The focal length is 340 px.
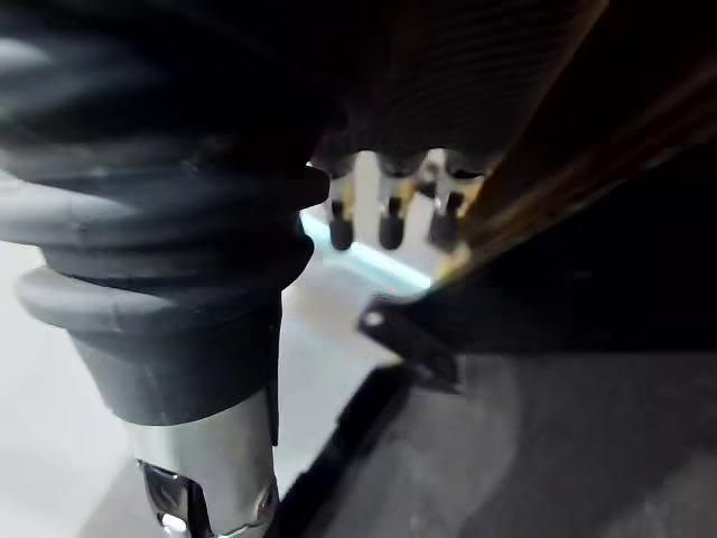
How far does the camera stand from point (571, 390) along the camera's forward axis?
0.228 feet

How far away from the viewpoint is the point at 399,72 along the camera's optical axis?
6.7 centimetres

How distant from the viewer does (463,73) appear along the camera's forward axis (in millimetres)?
71

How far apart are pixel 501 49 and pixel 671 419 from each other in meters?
0.073

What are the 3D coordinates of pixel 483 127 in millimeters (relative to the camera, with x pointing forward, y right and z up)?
(90, 35, 41)

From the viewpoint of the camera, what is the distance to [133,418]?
70 millimetres

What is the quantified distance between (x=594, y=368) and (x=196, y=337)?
0.078 meters

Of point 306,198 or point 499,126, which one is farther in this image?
point 499,126

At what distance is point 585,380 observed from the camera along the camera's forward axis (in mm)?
68

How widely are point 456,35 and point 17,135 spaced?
6.9 cm

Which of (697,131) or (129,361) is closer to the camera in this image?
(129,361)

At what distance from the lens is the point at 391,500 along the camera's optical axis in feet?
0.402

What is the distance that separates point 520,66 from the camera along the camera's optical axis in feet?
0.235

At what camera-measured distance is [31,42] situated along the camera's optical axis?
0.107ft

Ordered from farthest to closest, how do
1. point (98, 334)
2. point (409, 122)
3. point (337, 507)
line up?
point (337, 507), point (409, 122), point (98, 334)

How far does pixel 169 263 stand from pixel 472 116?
7.7 centimetres

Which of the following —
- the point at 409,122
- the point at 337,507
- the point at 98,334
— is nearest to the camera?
the point at 98,334

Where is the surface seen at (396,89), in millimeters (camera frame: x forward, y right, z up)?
(72, 10, 41)

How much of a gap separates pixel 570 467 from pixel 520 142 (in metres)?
0.108

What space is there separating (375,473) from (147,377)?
0.100 metres

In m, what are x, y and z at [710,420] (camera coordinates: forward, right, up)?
(0.051, 0.056, -0.022)

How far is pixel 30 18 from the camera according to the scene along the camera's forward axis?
0.108 feet
